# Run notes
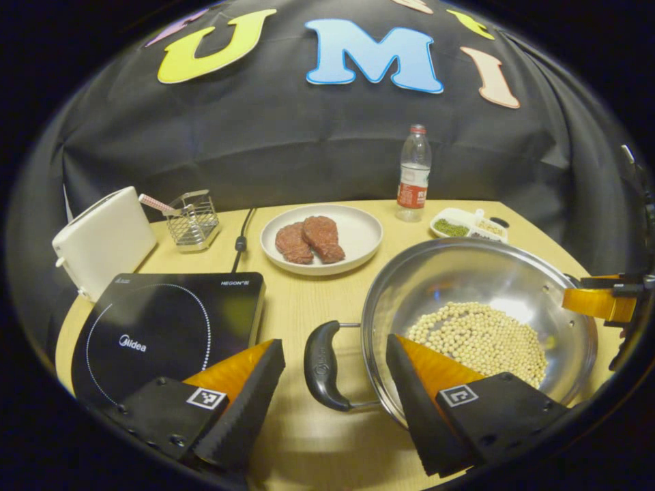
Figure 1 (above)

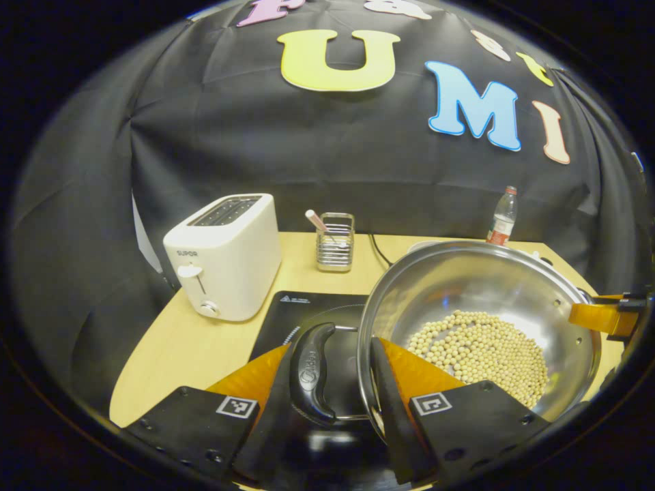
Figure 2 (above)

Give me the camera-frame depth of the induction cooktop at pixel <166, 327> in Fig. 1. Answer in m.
roughly 0.17 m
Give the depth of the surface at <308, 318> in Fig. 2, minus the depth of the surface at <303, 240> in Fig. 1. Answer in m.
-0.09 m
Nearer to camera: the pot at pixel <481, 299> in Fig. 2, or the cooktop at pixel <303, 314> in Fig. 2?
the pot
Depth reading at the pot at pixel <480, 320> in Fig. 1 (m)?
roughly 0.20 m
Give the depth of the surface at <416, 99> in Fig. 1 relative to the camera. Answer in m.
roughly 0.39 m
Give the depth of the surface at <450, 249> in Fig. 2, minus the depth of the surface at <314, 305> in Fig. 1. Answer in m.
-0.07 m
